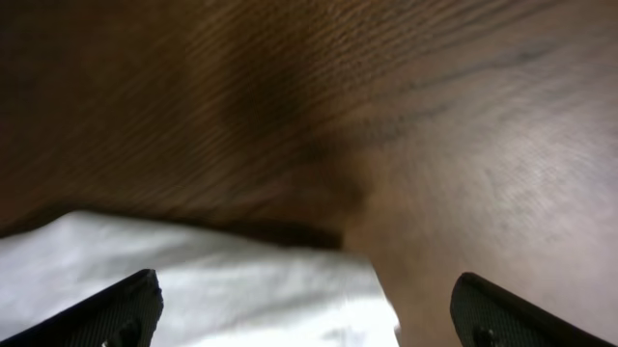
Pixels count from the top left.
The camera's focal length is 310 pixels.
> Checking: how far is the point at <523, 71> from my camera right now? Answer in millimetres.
The distance between the lens and the point at <523, 71> is 105 millimetres.
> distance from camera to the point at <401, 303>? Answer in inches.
From where the picture was taken, the point at <401, 303> is about 6 inches away.
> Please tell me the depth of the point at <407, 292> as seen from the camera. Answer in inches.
From the lens, the point at <407, 292> is about 6 inches away.
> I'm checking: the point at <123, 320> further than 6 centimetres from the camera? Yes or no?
yes
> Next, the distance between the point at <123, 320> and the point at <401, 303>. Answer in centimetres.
Measured point to point, the point at <123, 320> and the point at <401, 303> are 11 centimetres apart.
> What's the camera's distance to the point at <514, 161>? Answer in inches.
The point at <514, 161> is at a depth of 5 inches.
